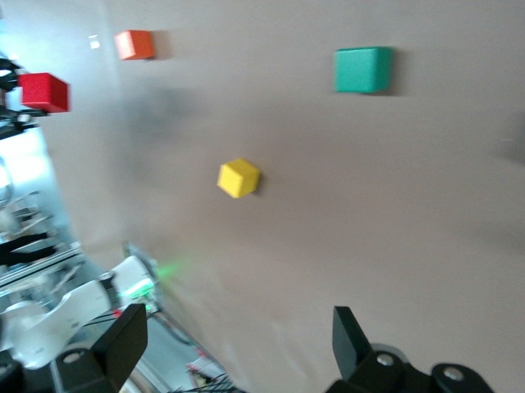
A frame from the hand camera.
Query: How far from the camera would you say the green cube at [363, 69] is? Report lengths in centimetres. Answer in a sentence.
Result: Along the camera's viewing axis, the green cube at [363, 69] is 36.3 cm out.
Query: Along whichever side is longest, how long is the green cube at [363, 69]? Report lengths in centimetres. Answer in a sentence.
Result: The physical length of the green cube at [363, 69] comes to roughly 7.0 cm.
